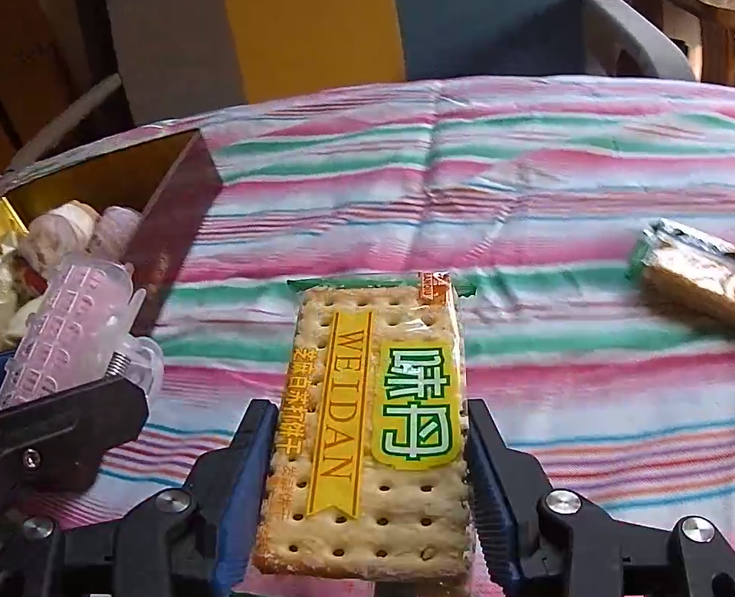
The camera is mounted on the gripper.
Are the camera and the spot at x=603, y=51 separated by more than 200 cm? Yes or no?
No.
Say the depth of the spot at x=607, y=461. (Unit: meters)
Around 0.160 m.
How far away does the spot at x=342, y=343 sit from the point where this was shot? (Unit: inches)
Around 5.0 in.
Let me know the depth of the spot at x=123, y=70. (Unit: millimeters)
Around 1014 mm.
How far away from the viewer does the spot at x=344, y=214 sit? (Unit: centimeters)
Around 30.5 cm.
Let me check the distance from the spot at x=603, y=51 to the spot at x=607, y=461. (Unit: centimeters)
Around 122.7 cm.
